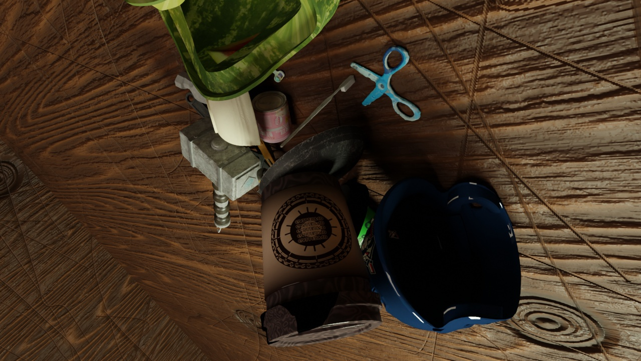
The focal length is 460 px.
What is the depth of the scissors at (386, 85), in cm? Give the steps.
Opposite edges: (390, 47), (412, 121)
Physical size parallel to the image plane ~ 11.8 cm
Size in the image = sqrt((412 - 390)**2 + (121 - 47)**2) = 77 px
Distance from the camera = focal length * physical size / size in the image = 460 * 11.8 / 77 = 70.5 cm
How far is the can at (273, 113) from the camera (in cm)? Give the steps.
Opposite edges: (267, 91), (279, 142)
Physical size parallel to the image plane ~ 10.0 cm
Size in the image = sqrt((279 - 267)**2 + (142 - 91)**2) = 52 px
Distance from the camera = focal length * physical size / size in the image = 460 * 10.0 / 52 = 88.5 cm
